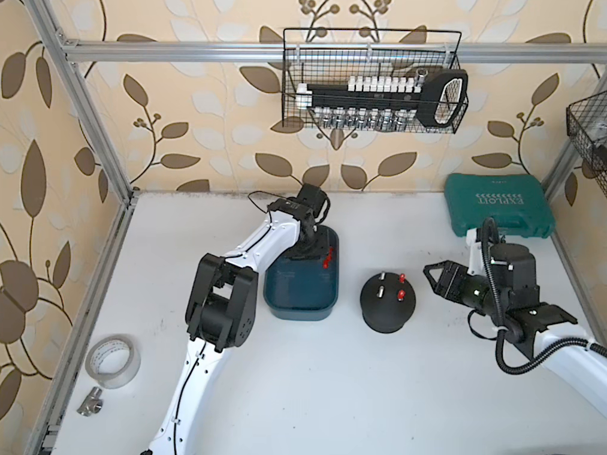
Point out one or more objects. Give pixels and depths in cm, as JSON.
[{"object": "black dome screw fixture", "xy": [378, 321], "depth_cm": 94.0}, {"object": "black socket set holder", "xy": [440, 97], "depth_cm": 85.3}]
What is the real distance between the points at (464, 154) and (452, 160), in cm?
3.5
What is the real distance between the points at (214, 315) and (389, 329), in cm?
43.9
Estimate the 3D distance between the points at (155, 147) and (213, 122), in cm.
18.3
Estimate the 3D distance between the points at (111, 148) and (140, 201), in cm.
15.8
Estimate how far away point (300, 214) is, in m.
0.810
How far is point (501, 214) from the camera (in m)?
1.120
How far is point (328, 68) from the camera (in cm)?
95.0
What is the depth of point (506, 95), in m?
1.033
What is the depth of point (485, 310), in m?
0.721
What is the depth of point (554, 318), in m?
0.622
